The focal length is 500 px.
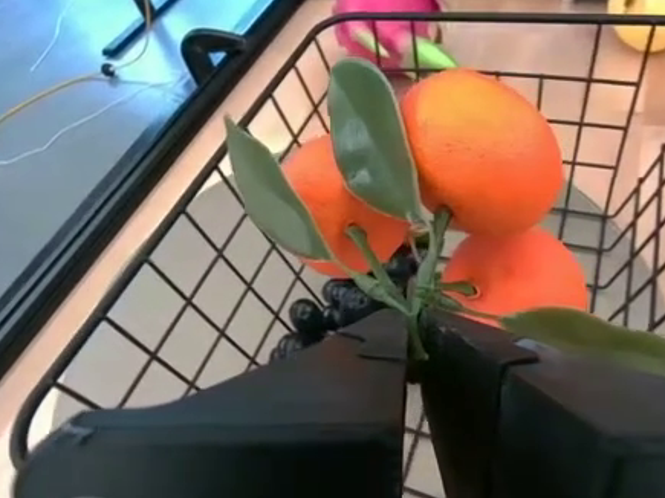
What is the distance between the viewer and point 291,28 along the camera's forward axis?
2.130 feet

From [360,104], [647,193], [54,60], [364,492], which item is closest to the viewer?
[364,492]

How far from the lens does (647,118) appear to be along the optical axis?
1.286ft

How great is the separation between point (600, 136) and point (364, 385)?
16.33 inches

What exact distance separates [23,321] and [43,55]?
2.810 meters

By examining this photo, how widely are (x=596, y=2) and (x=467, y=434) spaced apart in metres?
0.605

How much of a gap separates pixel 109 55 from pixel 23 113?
1.549ft

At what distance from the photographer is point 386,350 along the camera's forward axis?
7.2cm

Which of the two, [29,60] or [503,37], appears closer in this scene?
[503,37]

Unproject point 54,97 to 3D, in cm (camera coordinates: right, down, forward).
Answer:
(-127.2, -70.0, 236.6)

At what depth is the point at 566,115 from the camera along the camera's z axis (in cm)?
41.7

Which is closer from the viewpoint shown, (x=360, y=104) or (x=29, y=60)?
(x=360, y=104)

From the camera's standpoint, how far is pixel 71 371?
364 mm

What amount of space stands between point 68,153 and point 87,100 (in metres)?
0.377

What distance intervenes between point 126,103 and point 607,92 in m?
2.132

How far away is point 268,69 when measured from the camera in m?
0.591

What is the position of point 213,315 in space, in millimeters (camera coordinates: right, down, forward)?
(-84, 48, 361)

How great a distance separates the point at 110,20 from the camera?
2.776m

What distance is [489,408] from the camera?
6.7 cm

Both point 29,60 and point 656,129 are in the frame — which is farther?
point 29,60

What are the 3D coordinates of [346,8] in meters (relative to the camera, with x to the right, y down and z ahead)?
(0.015, -0.239, 0.489)

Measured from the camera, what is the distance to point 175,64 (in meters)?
2.310

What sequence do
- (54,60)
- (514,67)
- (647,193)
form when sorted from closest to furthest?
(647,193)
(514,67)
(54,60)
